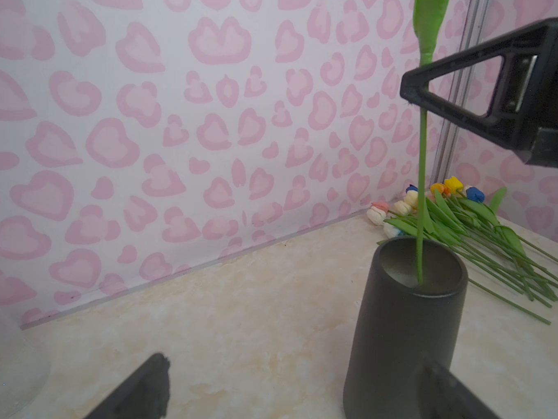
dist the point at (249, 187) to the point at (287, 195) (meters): 0.093
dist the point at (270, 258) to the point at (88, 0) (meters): 0.464
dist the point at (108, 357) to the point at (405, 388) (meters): 0.398
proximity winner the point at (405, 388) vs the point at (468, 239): point at (405, 388)
